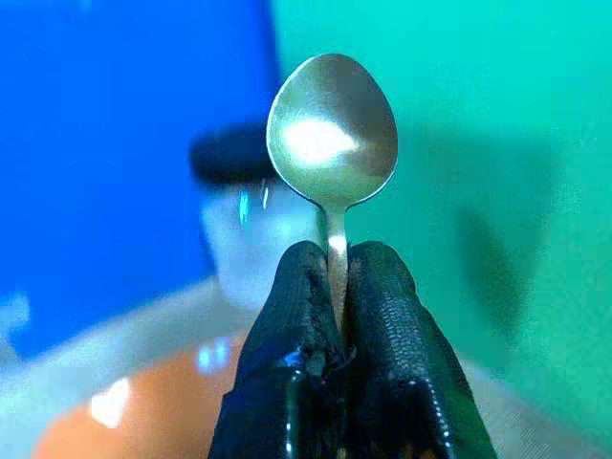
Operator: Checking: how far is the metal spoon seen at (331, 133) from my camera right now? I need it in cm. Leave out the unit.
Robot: 12.3
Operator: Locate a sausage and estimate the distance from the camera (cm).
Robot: Not visible.
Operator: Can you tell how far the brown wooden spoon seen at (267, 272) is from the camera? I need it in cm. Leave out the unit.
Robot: Not in this picture.
